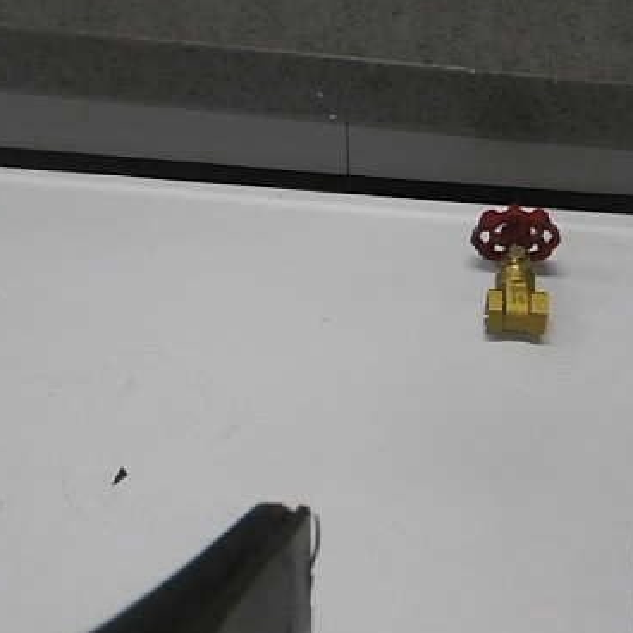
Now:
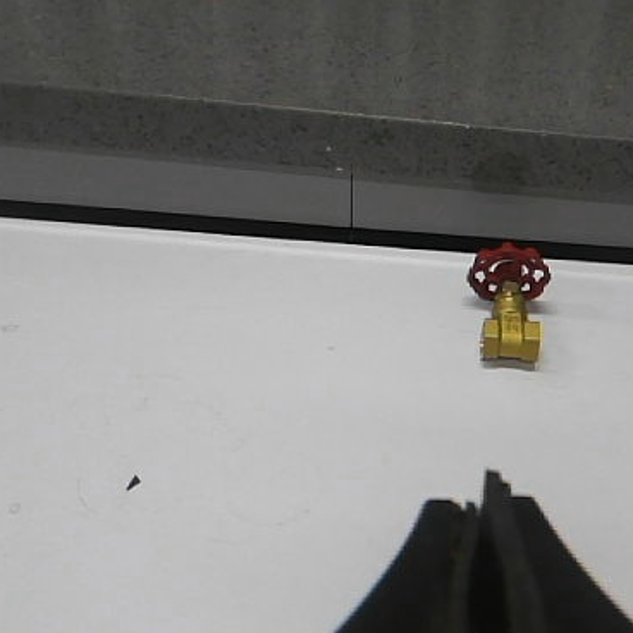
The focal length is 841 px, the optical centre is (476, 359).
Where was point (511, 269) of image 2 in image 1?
[518, 232]
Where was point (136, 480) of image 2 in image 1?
[123, 473]
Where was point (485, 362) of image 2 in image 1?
[489, 334]
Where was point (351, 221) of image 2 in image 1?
[348, 168]
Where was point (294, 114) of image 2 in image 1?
[282, 57]
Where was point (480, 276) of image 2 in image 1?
[485, 236]
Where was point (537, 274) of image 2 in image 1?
[546, 235]
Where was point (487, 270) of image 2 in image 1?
[493, 231]
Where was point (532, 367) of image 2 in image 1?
[538, 340]
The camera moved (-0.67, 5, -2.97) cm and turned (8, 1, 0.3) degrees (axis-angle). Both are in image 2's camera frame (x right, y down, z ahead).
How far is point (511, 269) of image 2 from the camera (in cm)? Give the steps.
In image 1: (518, 232)
Lens distortion: small
Without the rotation = (518, 232) rotated by (-8, -1, -0.3) degrees = (503, 350)
Shift in y = 350 - 269 = 81 px
Pixels from centre = 350 - 359 = -9 px
Depth = (focal length × move down - pixels from centre × move ahead) / shift = (841 × 5 - (-9) × (-2.97)) / 81 = (4205 - 26.73) / 81 = 4178.27 / 81 = 51.6 cm
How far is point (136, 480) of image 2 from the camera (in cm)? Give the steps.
In image 1: (123, 473)
Lens distortion: small
Without the rotation = (123, 473) rotated by (-8, -1, -0.3) degrees = (96, 599)
Shift in y = 599 - 480 = 119 px
Pixels from centre = 599 - 359 = 240 px
Depth = (focal length × move down - pixels from centre × move ahead) / shift = (841 × 5 - 240 × (-2.97)) / 119 = (4205 - (-712.8)) / 119 = 4917.8 / 119 = 41.3 cm
